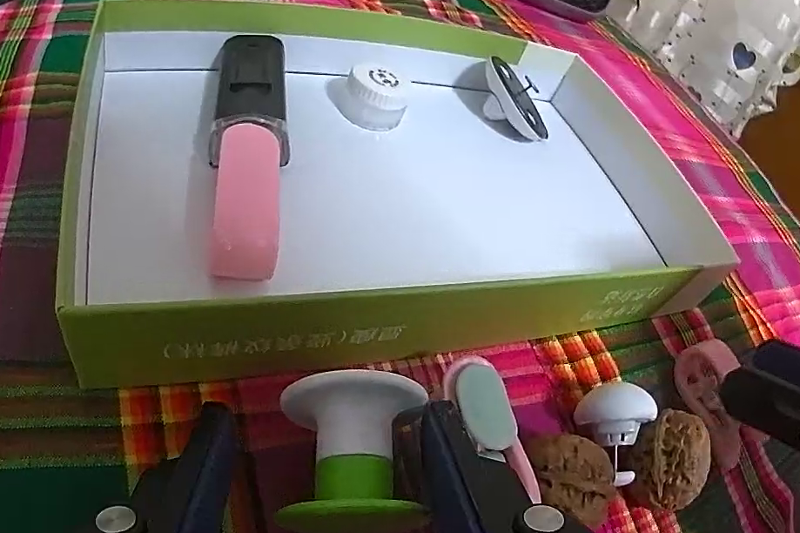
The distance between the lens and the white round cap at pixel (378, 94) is 7.9 inches.
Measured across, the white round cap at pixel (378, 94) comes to 1.0 inches.
